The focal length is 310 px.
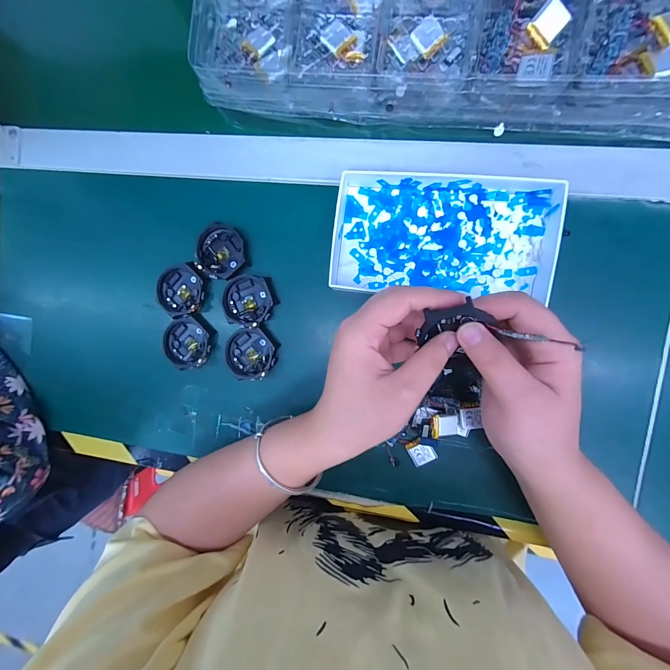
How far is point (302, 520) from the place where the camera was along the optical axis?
0.279m

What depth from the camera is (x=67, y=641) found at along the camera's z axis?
6.90 inches

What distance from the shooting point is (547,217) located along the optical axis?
26.0 cm

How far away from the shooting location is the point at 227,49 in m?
0.266

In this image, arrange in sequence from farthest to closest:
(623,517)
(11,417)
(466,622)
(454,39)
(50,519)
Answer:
1. (50,519)
2. (11,417)
3. (454,39)
4. (623,517)
5. (466,622)

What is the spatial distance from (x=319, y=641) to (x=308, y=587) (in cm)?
2.9

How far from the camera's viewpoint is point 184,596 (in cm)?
20.8

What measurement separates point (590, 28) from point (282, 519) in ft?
1.447

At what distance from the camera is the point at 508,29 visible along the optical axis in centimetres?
23.1

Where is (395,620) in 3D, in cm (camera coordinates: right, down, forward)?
(3.8, 18.0, 19.2)

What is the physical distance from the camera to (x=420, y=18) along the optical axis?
0.816 feet

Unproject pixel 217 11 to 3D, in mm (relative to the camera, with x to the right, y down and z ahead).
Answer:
(-95, -262, 261)

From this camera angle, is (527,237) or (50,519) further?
(50,519)

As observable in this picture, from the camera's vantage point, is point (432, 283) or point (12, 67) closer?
point (432, 283)

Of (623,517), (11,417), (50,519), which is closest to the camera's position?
(623,517)

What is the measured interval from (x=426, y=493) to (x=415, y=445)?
0.162ft

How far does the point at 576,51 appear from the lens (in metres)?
0.229

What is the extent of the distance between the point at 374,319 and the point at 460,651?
0.199 m

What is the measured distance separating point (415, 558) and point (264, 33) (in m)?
0.436

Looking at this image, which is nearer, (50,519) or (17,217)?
(17,217)

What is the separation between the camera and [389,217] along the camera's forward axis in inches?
11.24

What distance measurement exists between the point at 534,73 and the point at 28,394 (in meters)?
0.556

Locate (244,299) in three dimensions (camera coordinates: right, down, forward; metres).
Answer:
(-0.089, -0.034, 0.309)
